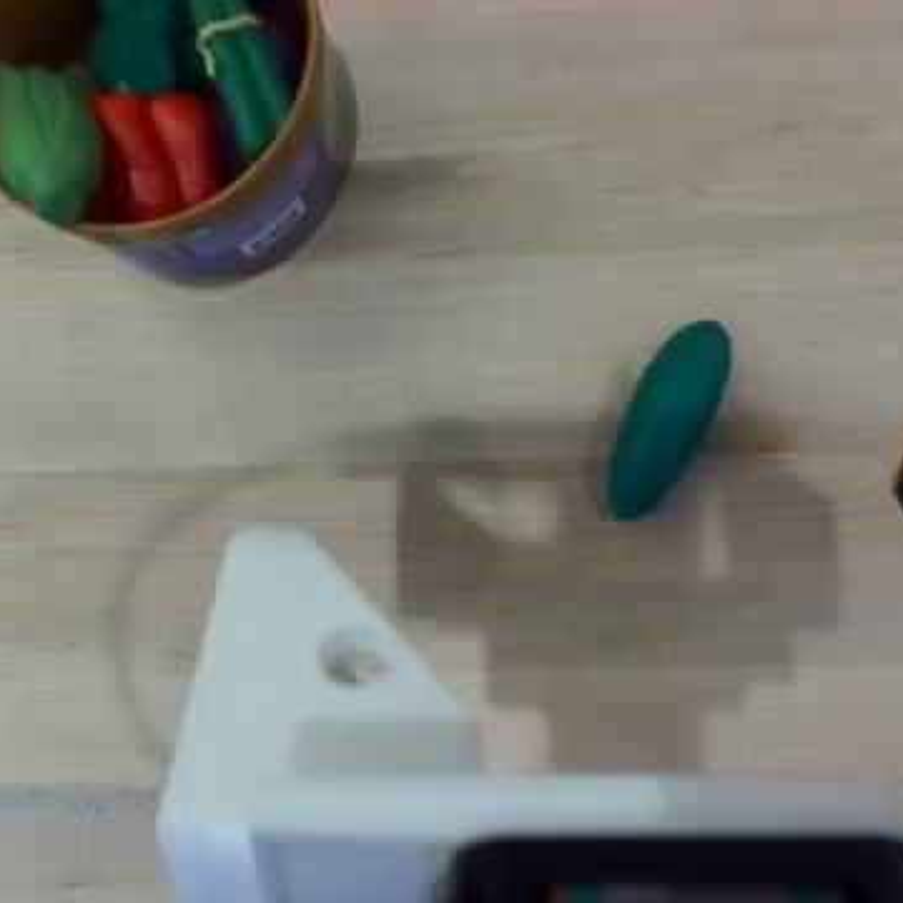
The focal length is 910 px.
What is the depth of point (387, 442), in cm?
42.0
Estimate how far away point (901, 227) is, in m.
0.428
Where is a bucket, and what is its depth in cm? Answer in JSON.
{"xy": [151, 126], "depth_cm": 35.2}
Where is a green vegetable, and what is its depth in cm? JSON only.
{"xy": [668, 417], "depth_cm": 37.5}
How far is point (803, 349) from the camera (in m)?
0.419
